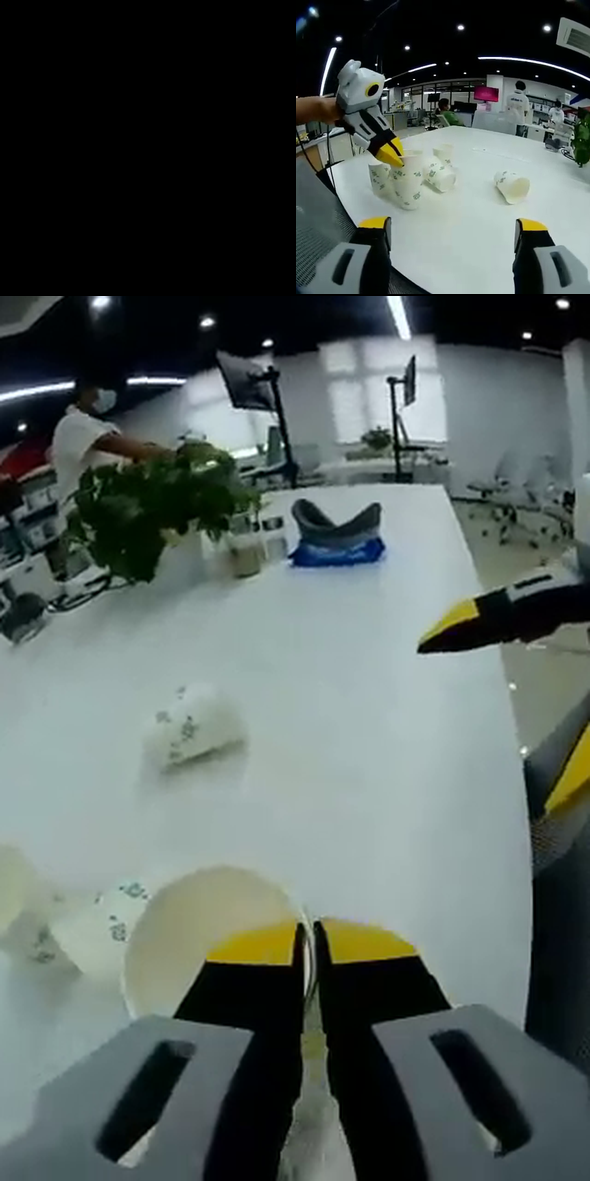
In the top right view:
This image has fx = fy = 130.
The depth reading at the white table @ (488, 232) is 7 inches.
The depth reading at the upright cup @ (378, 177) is 11 inches.
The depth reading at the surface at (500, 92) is 178 inches.
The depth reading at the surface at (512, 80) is 168 inches.
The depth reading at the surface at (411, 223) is 8 inches.
